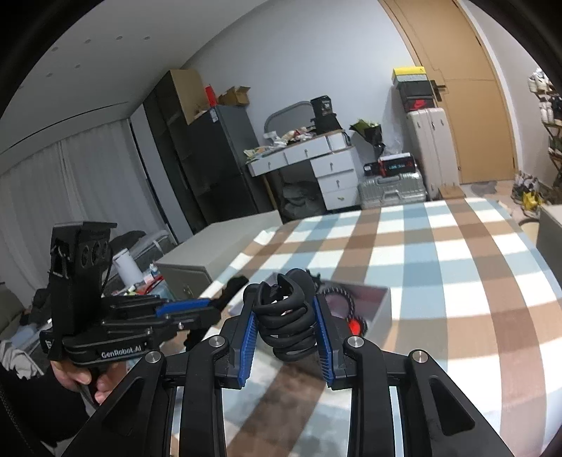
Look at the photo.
Is the point at <249, 97> less than 390 centimeters out from the lens? True or false?

True

Please tell me the depth of the point at <373, 328> as seen from the camera. [centimeters] Roughly is fine. Tell me briefly.

That's 17 centimeters.

What is the depth value of the point at <462, 334>, in centimeters? Roughly is fine. Tell me briefly.

Estimated at 17 centimeters.

Straight-line distance, the point at <373, 328> to the point at <462, 334>, in centimeters? Roughly is fine. Tell me briefly.

Around 13 centimeters.

How far from the camera would you say the point at <434, 271> is, in centimeters? Roughly is fine. Tell me briefly.

28 centimeters or so.

Find the distance between the point at <364, 198> and the camera. [centimeters] Roughly is fine. Tell me briefly.

Around 143 centimeters.

